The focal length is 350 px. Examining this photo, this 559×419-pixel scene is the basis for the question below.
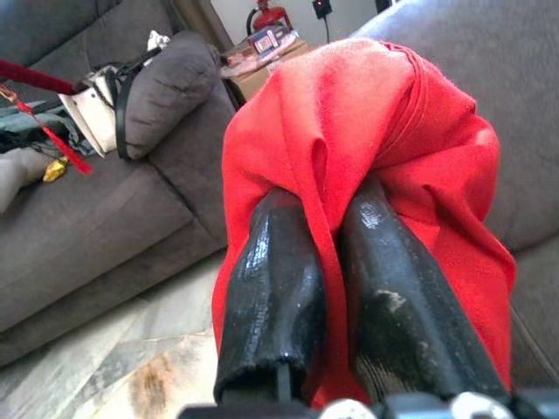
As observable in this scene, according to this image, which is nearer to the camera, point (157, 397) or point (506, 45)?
point (506, 45)

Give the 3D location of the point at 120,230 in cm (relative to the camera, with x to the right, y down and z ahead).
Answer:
(-37.1, 6.2, 82.3)

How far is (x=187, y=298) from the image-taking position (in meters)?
0.961

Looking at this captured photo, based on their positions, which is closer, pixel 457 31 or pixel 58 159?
pixel 457 31

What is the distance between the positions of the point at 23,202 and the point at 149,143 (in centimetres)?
38.5

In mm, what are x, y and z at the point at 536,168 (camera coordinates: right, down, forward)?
(164, -23, 225)

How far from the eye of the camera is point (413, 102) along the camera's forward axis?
78 mm

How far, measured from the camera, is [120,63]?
3.315 ft

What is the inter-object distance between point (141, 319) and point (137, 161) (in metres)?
0.459

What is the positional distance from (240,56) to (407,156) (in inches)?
39.87

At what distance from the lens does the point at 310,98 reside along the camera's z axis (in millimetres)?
73

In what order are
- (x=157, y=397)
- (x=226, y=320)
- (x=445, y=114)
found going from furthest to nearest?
(x=157, y=397) → (x=445, y=114) → (x=226, y=320)

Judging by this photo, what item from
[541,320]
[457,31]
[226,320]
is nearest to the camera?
[226,320]

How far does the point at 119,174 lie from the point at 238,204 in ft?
2.606

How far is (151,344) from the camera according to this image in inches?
35.46

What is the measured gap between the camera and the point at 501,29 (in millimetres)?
241

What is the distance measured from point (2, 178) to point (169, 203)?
383 mm

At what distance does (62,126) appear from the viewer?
91.9 centimetres

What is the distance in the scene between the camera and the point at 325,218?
62mm

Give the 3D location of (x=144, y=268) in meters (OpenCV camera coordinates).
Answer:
(-0.352, 0.169, 0.917)

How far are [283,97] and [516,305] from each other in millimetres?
202

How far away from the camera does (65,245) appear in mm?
816

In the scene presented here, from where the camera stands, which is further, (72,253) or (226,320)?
(72,253)
